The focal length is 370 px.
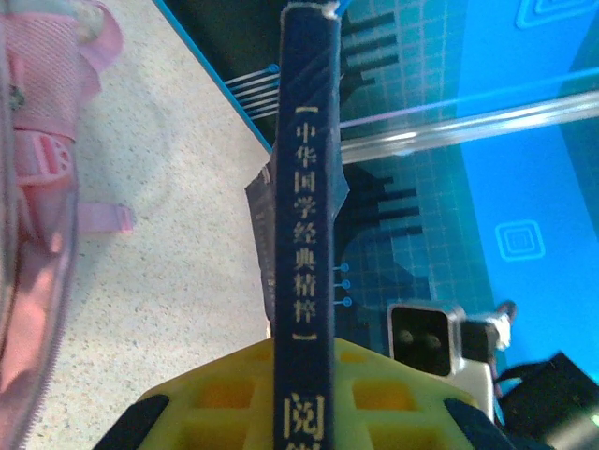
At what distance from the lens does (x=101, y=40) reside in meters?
0.358

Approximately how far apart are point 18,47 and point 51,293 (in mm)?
160

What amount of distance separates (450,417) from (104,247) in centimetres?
34.3

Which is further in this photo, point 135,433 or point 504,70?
point 504,70

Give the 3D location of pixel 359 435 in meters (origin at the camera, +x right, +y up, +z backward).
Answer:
(0.009, -0.031, -0.053)

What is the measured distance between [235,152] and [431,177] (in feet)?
1.414

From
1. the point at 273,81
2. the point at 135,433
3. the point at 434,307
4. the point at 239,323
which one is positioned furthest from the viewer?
the point at 273,81

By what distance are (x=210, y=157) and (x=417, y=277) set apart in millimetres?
467

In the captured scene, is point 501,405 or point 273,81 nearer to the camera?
point 501,405

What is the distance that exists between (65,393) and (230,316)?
10.87 inches

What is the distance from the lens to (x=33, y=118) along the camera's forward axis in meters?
0.232

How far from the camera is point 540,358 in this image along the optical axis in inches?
24.46

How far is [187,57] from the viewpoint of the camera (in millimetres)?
525

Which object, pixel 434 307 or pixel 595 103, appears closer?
pixel 434 307

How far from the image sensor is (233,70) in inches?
25.20

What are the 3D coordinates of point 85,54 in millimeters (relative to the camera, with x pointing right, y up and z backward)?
(-192, 152, -323)

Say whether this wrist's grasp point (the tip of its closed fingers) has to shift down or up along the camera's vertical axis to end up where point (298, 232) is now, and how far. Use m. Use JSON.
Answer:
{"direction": "up", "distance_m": 0.033}

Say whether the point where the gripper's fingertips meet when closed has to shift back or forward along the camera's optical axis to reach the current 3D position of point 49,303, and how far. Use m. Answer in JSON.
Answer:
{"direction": "forward", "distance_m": 0.095}

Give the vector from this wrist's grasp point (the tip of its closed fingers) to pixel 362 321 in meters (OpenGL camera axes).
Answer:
(0.127, -0.162, -0.646)

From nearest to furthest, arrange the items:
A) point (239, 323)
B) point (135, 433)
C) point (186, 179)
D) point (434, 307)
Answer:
1. point (135, 433)
2. point (434, 307)
3. point (186, 179)
4. point (239, 323)

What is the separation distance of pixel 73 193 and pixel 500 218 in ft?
2.389

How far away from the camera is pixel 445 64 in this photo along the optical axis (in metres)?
0.643

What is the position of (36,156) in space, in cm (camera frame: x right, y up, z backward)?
(-16.4, 4.3, -22.5)

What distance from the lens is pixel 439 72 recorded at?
0.662 meters

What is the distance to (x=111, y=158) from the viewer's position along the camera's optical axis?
357 mm

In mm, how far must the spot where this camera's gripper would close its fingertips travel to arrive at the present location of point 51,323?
157

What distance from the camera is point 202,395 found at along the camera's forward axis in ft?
0.227
